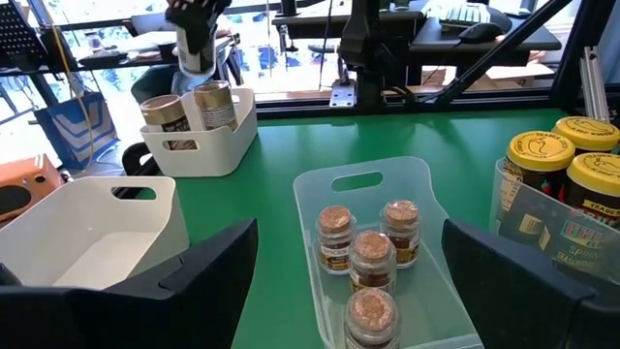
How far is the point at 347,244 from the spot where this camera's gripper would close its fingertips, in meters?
0.186

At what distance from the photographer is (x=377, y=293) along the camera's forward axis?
0.239 meters

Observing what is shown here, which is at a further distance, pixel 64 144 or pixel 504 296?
pixel 64 144

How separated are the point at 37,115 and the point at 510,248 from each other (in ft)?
10.171

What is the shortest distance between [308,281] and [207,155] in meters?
0.252

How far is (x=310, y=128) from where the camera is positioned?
0.610 meters

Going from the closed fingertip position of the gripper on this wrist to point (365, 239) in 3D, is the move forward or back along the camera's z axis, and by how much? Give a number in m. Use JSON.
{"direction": "forward", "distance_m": 0.149}

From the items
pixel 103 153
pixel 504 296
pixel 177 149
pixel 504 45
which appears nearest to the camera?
pixel 504 296

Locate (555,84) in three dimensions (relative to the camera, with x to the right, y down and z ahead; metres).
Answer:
(0.456, -0.175, 0.583)

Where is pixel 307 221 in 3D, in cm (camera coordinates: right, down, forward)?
(-0.6, 4.6, 33.0)

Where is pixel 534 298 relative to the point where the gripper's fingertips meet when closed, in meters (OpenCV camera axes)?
(0.037, 0.006, -0.044)

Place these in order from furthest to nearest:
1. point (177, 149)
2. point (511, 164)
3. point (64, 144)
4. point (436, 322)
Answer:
point (64, 144), point (177, 149), point (511, 164), point (436, 322)

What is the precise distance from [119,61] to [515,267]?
2277mm

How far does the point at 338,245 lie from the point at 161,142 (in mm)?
313

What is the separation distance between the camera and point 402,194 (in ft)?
1.100

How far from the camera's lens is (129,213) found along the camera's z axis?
371mm

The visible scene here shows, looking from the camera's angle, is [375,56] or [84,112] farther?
[84,112]

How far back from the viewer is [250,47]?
3.146m

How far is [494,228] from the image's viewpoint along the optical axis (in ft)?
1.103

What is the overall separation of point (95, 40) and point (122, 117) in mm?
861

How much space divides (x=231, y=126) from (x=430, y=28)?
815 mm

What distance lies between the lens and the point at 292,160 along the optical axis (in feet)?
1.699

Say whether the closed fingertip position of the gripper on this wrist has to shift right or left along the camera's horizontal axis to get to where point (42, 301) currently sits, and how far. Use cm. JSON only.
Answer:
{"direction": "left", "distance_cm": 4.1}

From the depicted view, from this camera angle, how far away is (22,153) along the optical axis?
8.444 feet

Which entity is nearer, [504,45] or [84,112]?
[504,45]

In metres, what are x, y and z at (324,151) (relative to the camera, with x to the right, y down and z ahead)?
(0.019, -0.044, 0.534)

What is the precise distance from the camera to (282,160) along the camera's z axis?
1.707 feet
